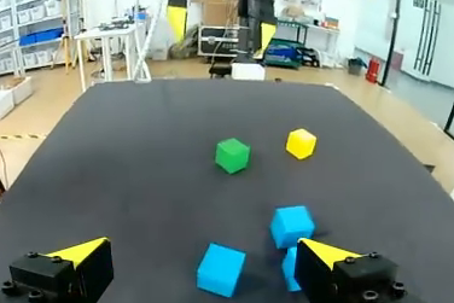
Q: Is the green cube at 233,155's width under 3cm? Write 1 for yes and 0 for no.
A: 0
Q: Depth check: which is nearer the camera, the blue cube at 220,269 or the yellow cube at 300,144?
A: Of the blue cube at 220,269 and the yellow cube at 300,144, the lower depth value goes to the blue cube.
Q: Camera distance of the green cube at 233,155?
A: The camera sees the green cube at 233,155 at a depth of 31.4cm.
